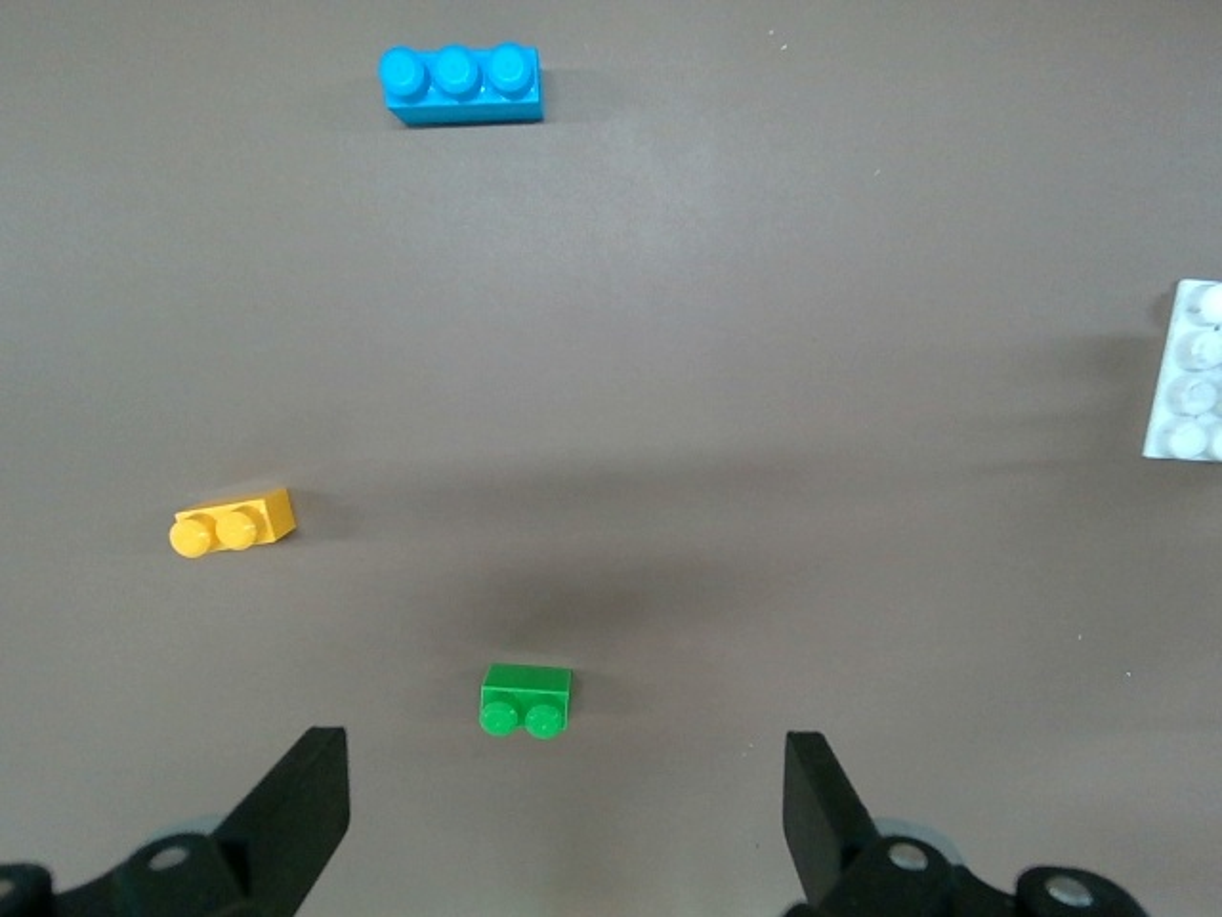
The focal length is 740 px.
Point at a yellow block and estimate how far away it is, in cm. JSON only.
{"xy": [235, 526], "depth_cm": 48.5}
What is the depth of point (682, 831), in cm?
59.8
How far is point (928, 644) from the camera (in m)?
0.569
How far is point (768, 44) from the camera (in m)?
0.480
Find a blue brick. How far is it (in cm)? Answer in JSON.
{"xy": [459, 83], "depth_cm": 43.7}
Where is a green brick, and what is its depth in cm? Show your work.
Position in the image: (526, 702)
Edges: (479, 699), (569, 703)
Size in pixels = √((569 - 479)² + (703 - 699)²) = 90 px
Physical size ≈ 6.4 cm
Distance from the camera = focal length × physical size / size in pixels = 740 × 6.4 / 90 = 52.6 cm
